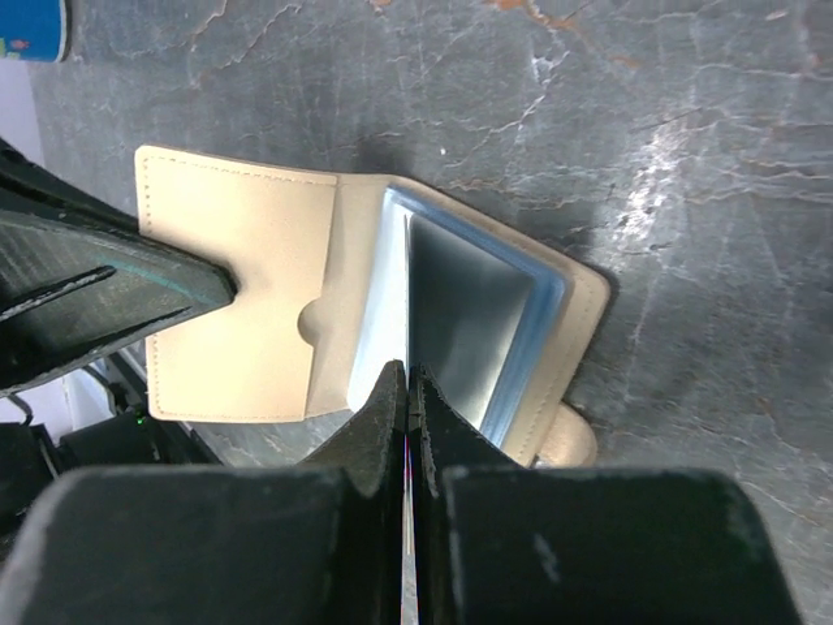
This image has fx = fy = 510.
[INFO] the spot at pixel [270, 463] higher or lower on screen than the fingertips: lower
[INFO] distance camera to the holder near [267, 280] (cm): 17
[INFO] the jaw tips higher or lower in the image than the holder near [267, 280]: lower
